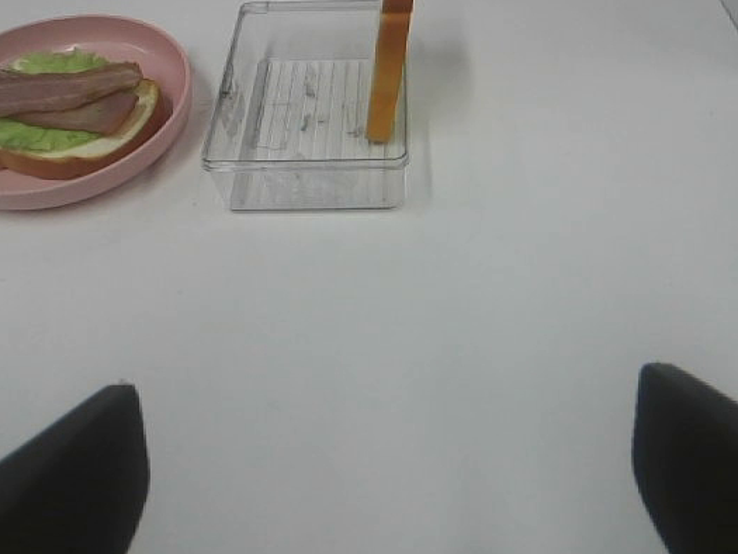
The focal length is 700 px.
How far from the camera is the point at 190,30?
614mm

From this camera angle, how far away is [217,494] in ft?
1.186

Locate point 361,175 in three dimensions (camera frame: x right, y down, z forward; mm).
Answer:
(-5, -66, 449)

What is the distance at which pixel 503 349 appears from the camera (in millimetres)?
403

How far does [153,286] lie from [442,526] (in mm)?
227

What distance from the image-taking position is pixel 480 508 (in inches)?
13.78

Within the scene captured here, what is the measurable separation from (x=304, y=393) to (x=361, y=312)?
61mm

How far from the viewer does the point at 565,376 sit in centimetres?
39.1

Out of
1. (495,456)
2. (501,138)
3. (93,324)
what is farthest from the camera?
(501,138)

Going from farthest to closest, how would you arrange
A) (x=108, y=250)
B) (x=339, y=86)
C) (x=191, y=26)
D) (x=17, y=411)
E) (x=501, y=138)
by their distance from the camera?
(x=191, y=26) → (x=339, y=86) → (x=501, y=138) → (x=108, y=250) → (x=17, y=411)

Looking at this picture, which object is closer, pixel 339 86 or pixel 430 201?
pixel 430 201

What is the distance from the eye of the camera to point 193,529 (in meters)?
0.352

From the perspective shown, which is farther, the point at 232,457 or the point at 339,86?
the point at 339,86

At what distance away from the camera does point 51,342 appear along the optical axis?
16.61 inches

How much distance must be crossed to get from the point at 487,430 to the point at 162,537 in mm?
169

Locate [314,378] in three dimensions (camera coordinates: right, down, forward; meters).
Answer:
(-0.031, 0.057, 0.398)

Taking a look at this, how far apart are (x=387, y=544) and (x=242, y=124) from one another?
1.033 feet

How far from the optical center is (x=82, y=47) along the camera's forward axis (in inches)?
23.02

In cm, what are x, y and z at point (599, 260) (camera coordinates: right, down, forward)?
(14.5, -1.0, 43.9)

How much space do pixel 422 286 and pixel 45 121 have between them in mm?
294

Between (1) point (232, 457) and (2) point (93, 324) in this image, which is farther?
(2) point (93, 324)

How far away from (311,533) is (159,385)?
4.77 inches

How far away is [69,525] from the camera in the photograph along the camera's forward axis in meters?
0.096
